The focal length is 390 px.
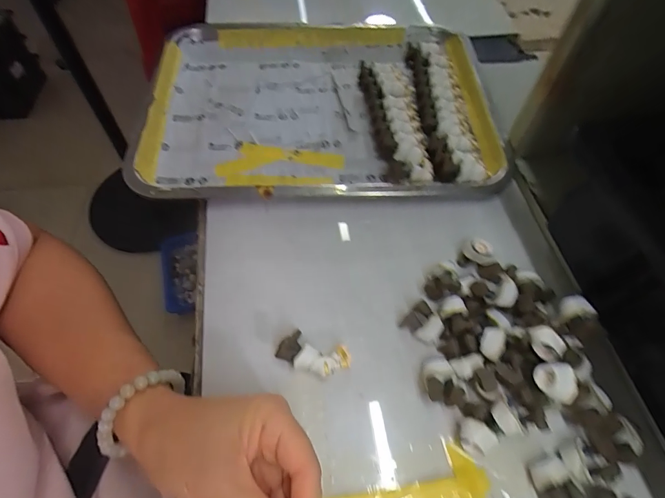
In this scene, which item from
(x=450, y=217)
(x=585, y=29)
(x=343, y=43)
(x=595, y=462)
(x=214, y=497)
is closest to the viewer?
(x=214, y=497)

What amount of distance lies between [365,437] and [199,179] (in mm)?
257

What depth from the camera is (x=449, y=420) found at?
0.253 m

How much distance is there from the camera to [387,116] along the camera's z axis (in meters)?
0.375

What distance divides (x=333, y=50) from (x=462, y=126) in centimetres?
20.3

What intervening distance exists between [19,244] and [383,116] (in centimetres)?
31.6

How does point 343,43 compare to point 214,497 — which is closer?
point 214,497

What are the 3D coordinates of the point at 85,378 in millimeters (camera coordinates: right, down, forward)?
(-158, 83, 248)

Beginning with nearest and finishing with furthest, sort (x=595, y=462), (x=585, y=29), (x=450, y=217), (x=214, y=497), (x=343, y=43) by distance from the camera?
(x=214, y=497) < (x=595, y=462) < (x=585, y=29) < (x=450, y=217) < (x=343, y=43)

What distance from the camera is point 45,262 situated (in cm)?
29.7

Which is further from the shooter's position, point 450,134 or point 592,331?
point 450,134

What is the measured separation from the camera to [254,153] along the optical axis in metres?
0.371

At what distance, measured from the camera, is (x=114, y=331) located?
0.847ft

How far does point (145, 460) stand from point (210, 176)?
0.783 feet

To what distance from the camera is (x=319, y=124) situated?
1.306ft

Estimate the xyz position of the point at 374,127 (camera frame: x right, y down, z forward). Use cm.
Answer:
(4.1, -11.8, 37.4)

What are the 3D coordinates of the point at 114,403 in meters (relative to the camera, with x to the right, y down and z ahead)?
(-0.122, 0.087, 0.217)

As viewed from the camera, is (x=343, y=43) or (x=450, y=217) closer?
(x=450, y=217)

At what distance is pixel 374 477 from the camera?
0.788 feet

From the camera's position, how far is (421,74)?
16.14 inches

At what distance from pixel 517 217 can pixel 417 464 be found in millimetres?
227

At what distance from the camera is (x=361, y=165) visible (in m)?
0.365

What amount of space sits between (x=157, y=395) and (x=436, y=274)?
206mm
